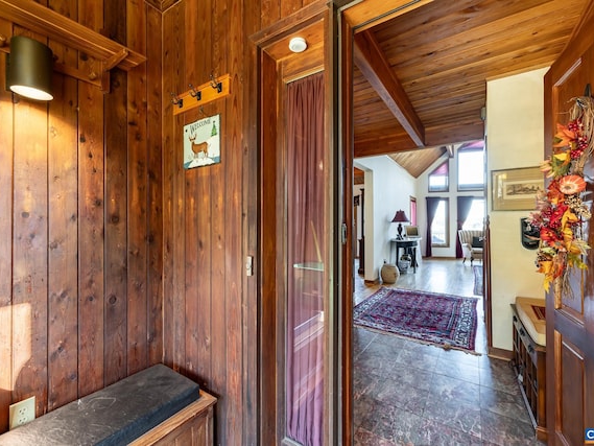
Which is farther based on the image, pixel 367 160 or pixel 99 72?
pixel 367 160

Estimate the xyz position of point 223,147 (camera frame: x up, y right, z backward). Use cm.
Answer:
(42, -41, -145)

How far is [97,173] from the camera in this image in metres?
1.43

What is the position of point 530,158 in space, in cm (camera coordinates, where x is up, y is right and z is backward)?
(60, 216, -253)

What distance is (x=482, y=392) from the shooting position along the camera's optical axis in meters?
2.08

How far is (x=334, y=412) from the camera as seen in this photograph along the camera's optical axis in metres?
1.09

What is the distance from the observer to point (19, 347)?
117 cm

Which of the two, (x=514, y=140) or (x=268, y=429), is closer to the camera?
(x=268, y=429)

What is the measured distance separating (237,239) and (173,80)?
1.15 meters

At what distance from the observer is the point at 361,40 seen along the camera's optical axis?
74.3 inches

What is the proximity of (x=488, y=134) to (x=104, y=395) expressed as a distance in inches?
144

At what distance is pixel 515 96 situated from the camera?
8.57 feet

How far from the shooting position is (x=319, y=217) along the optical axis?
138 centimetres

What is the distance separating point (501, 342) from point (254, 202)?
9.29 feet

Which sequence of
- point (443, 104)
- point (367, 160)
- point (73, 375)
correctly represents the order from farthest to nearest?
point (367, 160)
point (443, 104)
point (73, 375)

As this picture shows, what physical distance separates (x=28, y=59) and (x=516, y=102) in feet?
11.8

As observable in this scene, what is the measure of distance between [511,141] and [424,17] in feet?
5.05

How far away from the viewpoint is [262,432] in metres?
1.32

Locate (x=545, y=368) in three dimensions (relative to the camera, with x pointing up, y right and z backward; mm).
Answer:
(-872, 1488, -1642)

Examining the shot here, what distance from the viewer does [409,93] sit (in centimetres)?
304

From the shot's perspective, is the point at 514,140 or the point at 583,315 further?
the point at 514,140

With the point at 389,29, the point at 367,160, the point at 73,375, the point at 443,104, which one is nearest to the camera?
the point at 73,375

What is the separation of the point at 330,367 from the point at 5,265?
59.5 inches
